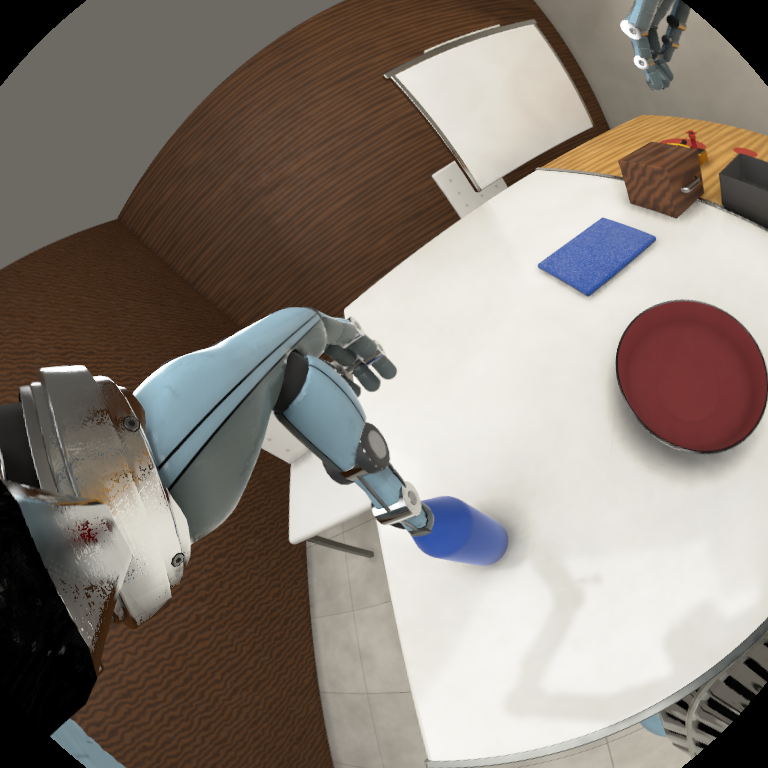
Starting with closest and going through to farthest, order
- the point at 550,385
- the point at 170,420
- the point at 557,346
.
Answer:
the point at 170,420 < the point at 550,385 < the point at 557,346

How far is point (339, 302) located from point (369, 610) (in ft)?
7.337

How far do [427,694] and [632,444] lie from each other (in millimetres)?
443

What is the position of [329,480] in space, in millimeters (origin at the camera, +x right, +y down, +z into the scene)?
(-205, 363, 1047)

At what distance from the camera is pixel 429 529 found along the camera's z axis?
0.141 meters

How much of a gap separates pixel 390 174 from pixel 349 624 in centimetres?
286.0

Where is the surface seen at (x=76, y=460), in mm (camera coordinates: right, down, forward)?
(-49, 12, 27)

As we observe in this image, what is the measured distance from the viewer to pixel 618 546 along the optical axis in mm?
230

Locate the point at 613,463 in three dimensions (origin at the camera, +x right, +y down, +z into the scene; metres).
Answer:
(0.302, 0.104, 0.292)

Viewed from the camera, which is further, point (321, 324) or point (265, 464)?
point (265, 464)

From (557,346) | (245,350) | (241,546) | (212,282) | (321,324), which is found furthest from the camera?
(212,282)

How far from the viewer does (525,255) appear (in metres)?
0.649

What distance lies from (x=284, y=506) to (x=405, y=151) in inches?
103.78

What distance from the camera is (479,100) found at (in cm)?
81.9

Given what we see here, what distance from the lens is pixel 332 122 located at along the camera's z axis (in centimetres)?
149.8

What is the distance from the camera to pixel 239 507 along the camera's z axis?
136.0 centimetres

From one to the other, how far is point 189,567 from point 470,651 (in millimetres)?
1247

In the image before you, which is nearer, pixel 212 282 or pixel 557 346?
pixel 557 346

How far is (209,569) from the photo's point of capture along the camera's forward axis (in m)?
0.978

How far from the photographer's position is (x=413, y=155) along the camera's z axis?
1.748m

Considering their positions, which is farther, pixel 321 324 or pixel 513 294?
pixel 513 294

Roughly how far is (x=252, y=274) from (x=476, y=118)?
1964 millimetres

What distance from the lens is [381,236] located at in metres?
2.135
